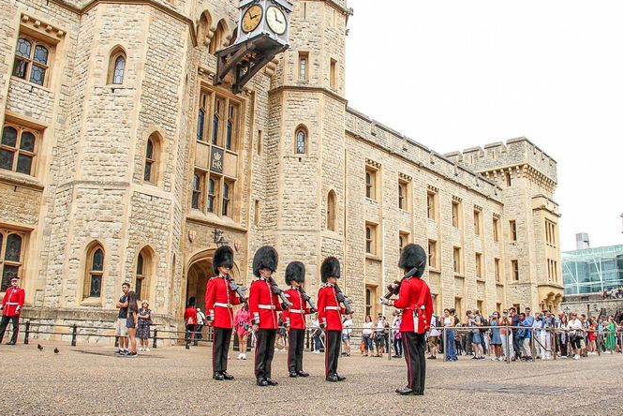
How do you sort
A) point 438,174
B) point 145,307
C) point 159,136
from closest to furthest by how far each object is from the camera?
point 145,307 → point 159,136 → point 438,174

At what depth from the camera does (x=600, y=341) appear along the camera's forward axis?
20.8m

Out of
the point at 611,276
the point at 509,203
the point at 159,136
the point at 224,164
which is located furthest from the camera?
the point at 611,276

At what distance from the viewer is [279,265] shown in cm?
1986

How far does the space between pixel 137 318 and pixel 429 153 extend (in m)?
21.5

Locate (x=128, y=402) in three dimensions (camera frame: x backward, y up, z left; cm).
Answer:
(-533, -175, 164)

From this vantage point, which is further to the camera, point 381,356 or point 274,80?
point 274,80

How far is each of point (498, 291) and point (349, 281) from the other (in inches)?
599

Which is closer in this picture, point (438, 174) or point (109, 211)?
point (109, 211)

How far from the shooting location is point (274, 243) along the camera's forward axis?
20.0m

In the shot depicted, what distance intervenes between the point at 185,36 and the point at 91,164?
190 inches

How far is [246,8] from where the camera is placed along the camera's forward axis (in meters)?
18.9

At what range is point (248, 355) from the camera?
1469cm

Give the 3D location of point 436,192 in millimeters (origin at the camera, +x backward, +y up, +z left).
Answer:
(-30562, 800, -6448)

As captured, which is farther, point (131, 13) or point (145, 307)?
point (131, 13)

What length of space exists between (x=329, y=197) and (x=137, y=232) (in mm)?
8061

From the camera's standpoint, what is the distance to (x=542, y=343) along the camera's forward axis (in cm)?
1685

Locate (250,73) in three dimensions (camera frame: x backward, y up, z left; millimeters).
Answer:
(-19705, 4482, 2030)

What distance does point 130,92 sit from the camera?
16.0m

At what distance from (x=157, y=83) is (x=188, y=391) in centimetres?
1185

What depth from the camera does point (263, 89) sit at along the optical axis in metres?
21.5

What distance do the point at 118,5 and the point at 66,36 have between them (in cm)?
173

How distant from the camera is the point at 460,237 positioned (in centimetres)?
3198
